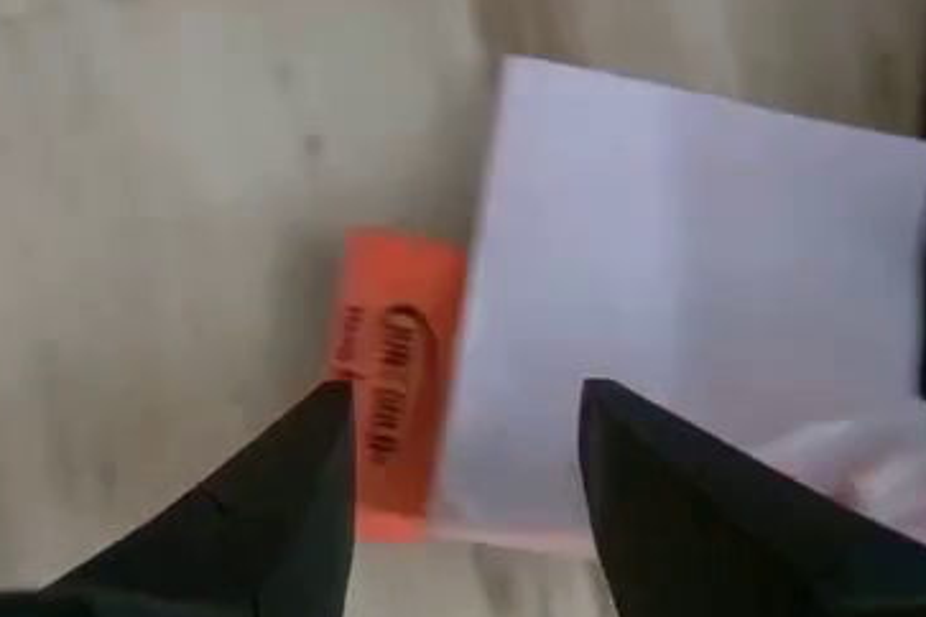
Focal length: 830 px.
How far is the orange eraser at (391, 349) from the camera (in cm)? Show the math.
True size ≈ 4.5 cm
Edge pixels: (366, 539), (407, 236)
Size in pixels = √((407 − 366)² + (539 − 236)²) = 306 px
Depth = focal length × true size / size in pixels = 830 × 4.5 / 306 = 12.2 cm
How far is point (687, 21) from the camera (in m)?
0.128
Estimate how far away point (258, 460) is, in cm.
8.1
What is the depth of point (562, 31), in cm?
12.5
